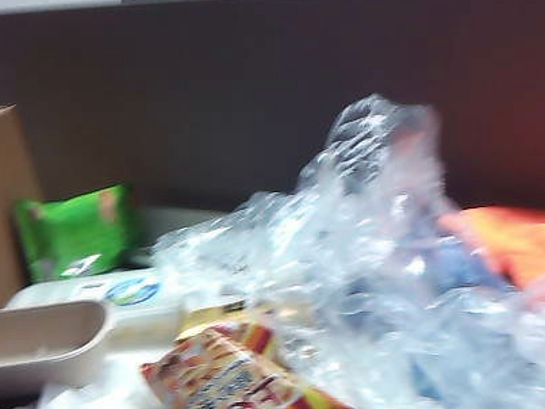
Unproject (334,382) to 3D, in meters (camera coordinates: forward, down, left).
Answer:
(0.452, 0.133, -0.046)

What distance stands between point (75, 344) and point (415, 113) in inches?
17.25

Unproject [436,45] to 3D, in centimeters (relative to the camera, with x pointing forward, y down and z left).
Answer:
(67.8, -17.6, -18.2)

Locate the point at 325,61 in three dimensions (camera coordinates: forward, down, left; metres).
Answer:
(0.744, -0.171, -0.064)

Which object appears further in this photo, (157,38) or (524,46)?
(157,38)

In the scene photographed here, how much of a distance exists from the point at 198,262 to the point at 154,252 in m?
0.069

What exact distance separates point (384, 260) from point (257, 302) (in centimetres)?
12.5

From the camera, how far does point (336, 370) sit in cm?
45.7

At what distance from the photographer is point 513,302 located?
355 mm

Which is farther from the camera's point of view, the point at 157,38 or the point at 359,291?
the point at 157,38

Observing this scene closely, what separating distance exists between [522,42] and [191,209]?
504 mm

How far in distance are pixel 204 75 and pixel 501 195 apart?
1.332 feet

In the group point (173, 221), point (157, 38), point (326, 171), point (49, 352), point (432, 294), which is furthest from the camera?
point (173, 221)

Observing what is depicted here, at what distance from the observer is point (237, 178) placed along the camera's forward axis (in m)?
0.864

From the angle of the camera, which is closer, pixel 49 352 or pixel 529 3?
pixel 529 3

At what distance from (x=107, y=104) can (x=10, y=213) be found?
0.698 feet

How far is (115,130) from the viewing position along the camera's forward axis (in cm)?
91.9

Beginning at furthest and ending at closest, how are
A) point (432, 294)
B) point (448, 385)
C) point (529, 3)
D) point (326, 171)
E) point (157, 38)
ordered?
point (157, 38) → point (529, 3) → point (326, 171) → point (432, 294) → point (448, 385)

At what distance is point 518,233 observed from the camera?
1.973ft

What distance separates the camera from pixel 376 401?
0.433m

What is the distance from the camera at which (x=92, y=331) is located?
26.62 inches

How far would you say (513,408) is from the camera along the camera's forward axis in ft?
1.374

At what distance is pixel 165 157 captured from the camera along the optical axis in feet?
2.956
